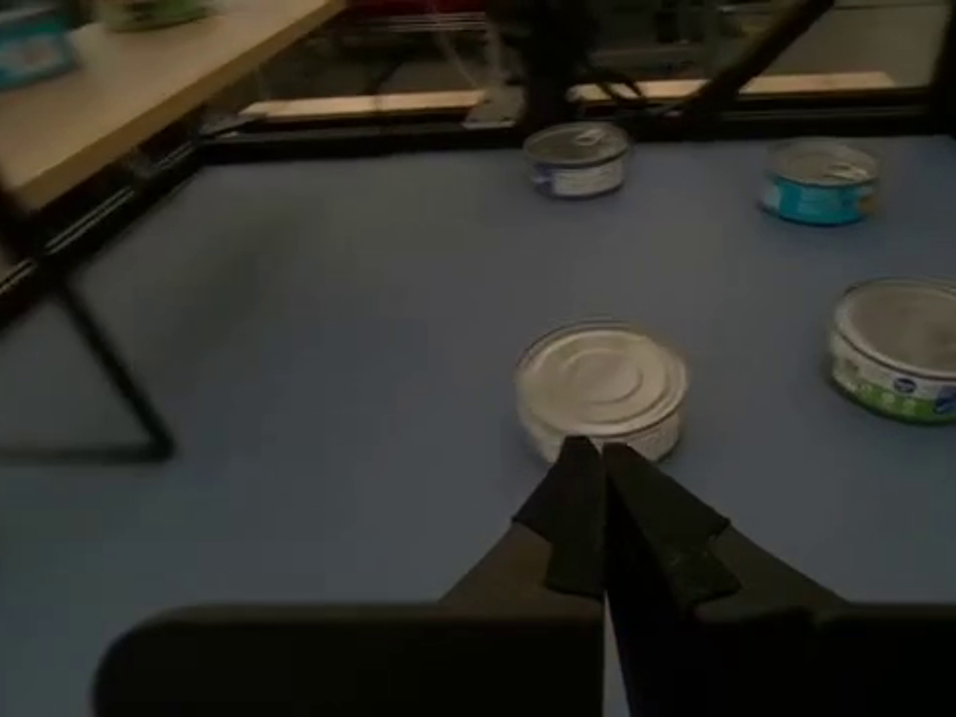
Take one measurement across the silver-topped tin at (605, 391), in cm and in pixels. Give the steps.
Actual size ≈ 8.1 cm
Endpoints: (517, 393), (688, 390)
Apparent size = √((688 - 517)² + (393 - 390)²) = 171 px
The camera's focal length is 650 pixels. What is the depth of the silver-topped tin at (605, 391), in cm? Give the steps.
Distance = focal length · actual size / apparent size = 650 · 8.1 / 171 = 30.8 cm
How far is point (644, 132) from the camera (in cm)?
61.2
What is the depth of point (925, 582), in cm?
25.3
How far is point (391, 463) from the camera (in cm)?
32.5
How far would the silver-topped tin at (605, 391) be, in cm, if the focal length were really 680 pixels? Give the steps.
Distance = focal length · actual size / apparent size = 680 · 8.1 / 171 = 32.2 cm
